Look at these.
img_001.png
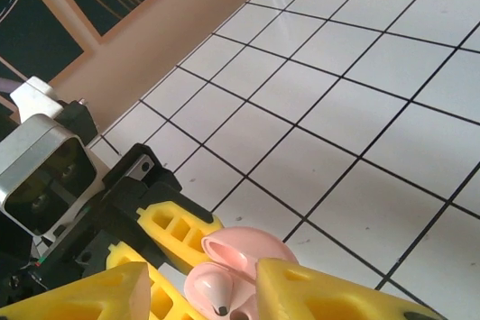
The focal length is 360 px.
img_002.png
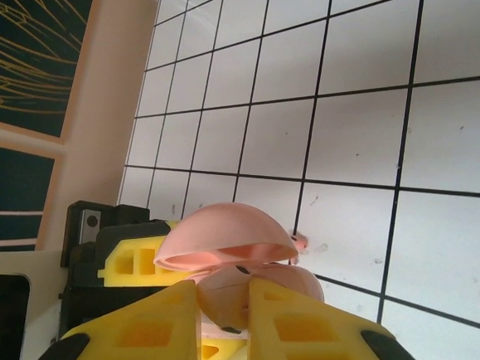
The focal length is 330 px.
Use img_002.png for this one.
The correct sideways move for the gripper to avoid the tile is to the left.
